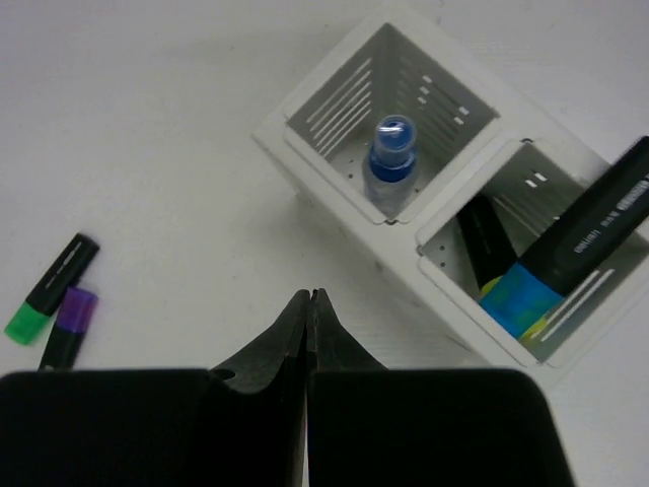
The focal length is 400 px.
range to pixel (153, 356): 335 mm
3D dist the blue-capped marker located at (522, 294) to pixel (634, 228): 54 mm
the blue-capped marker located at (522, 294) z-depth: 185 mm
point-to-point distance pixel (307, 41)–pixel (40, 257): 307 mm
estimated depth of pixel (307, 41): 345 mm
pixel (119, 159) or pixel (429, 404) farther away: pixel (119, 159)
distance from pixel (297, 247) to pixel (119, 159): 183 mm
